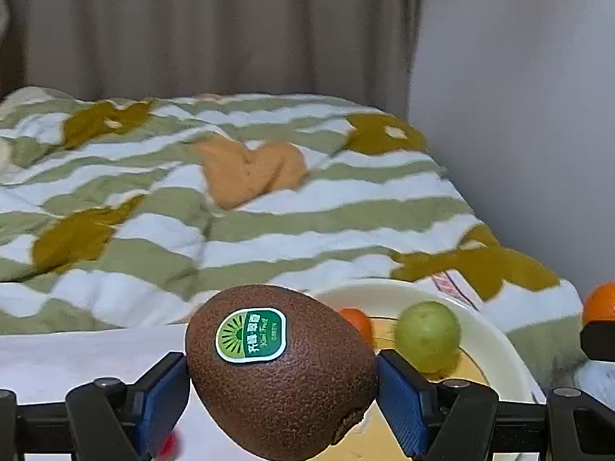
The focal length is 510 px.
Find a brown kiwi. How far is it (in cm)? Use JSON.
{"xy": [288, 407], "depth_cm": 13.0}
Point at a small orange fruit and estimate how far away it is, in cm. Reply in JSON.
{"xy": [613, 302], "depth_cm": 20.2}
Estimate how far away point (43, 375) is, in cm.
35.3
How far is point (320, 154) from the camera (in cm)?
103.1
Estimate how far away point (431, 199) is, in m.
0.902
